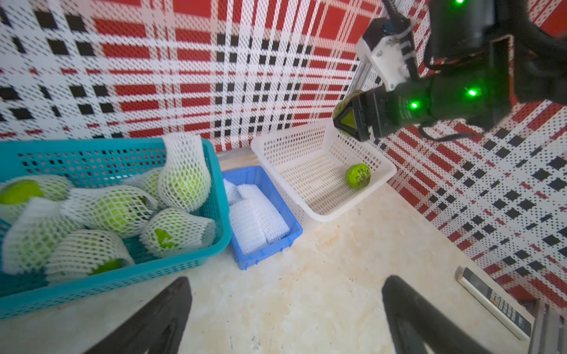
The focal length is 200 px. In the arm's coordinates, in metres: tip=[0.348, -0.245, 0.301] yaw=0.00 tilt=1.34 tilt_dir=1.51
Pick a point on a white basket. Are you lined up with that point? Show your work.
White basket: at (319, 216)
Where the gripper would land if lowered vertically: below the image
Gap right in the image ≈ 0.104 m
Gap up in the image ≈ 0.198 m
Image right, in the arm's axes = (cos(yaw), sin(yaw)) = (cos(0.00), sin(0.00)) = (1.000, 0.000)
Image up, in the arm's axes = (-sin(yaw), cos(yaw)) = (0.000, 1.000)
Move = gap right × image right + gap up × image up = 0.104 × (1.000, 0.000) + 0.198 × (0.000, 1.000) = (0.104, 0.198) m
Target = tip + move = (0.348, -0.245) + (0.104, 0.198) = (0.452, -0.047) m
Distance to move = √(0.104² + 0.198²) = 0.224 m
Lined up (within 0.02 m)? 0.224 ≥ 0.02, so no
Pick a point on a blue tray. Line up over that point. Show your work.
Blue tray: at (266, 249)
Where the gripper would land if lowered vertically: below the image
Gap right in the image ≈ 0.016 m
Gap up in the image ≈ 0.150 m
Image right, in the arm's axes = (cos(yaw), sin(yaw)) = (cos(0.00), sin(0.00)) = (1.000, 0.000)
Image up, in the arm's axes = (-sin(yaw), cos(yaw)) = (0.000, 1.000)
Move = gap right × image right + gap up × image up = 0.016 × (1.000, 0.000) + 0.150 × (0.000, 1.000) = (0.016, 0.150) m
Target = tip + move = (0.348, -0.245) + (0.016, 0.150) = (0.364, -0.095) m
Distance to move = √(0.016² + 0.150²) = 0.151 m
Already lined up (within 0.02 m)? 0.151 ≥ 0.02, so no
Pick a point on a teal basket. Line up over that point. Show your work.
Teal basket: at (122, 276)
Where the gripper would land if lowered vertically: below the image
Gap right in the image ≈ -0.158 m
Gap up in the image ≈ 0.068 m
Image right, in the arm's axes = (cos(yaw), sin(yaw)) = (cos(0.00), sin(0.00)) = (1.000, 0.000)
Image up, in the arm's axes = (-sin(yaw), cos(yaw)) = (0.000, 1.000)
Move = gap right × image right + gap up × image up = -0.158 × (1.000, 0.000) + 0.068 × (0.000, 1.000) = (-0.158, 0.068) m
Target = tip + move = (0.348, -0.245) + (-0.158, 0.068) = (0.190, -0.177) m
Distance to move = √((-0.158)² + 0.068²) = 0.172 m
Already lined up (within 0.02 m)? 0.172 ≥ 0.02, so no
